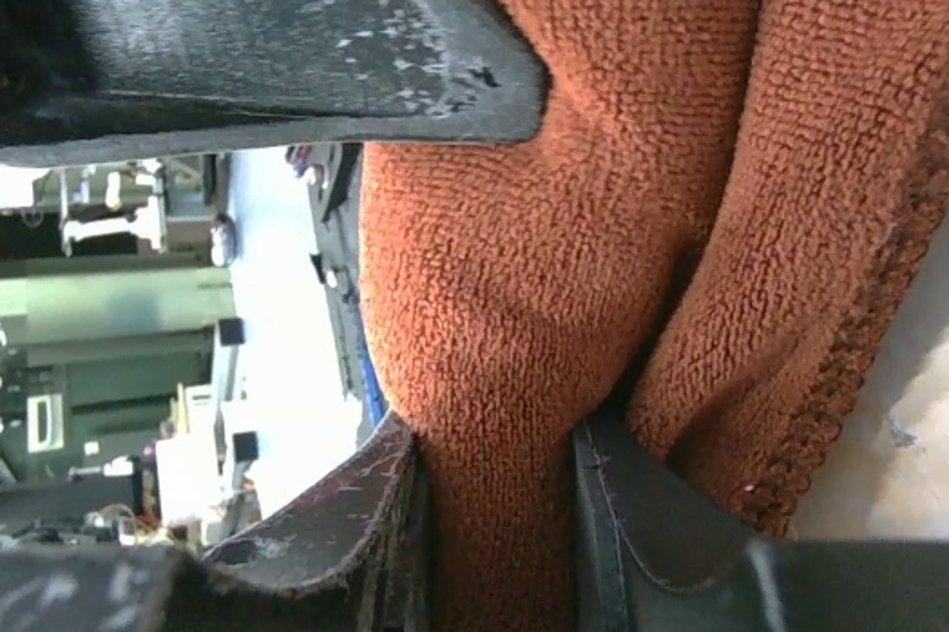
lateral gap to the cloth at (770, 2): Right by 0.031m.
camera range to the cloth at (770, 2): 0.090m.
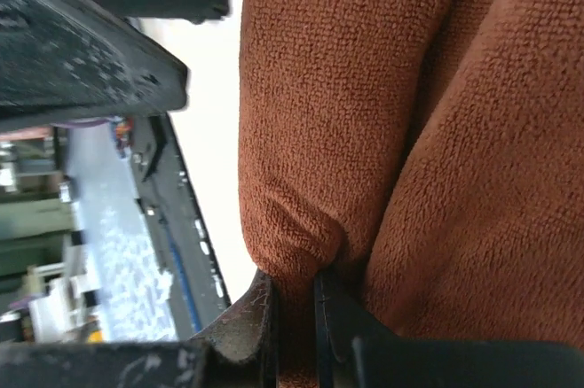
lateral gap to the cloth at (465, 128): Right by 0.041m.
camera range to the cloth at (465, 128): 0.093m.
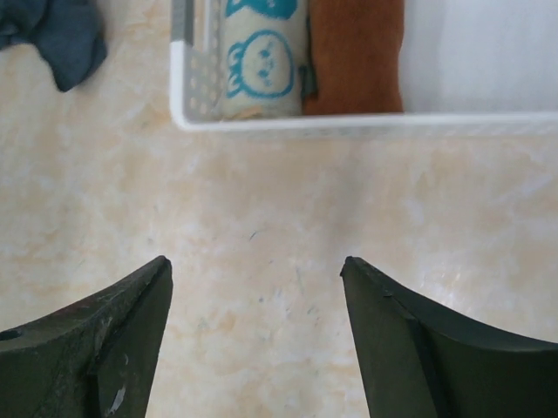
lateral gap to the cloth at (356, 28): Right by 0.062m.
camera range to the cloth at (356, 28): 0.251m.
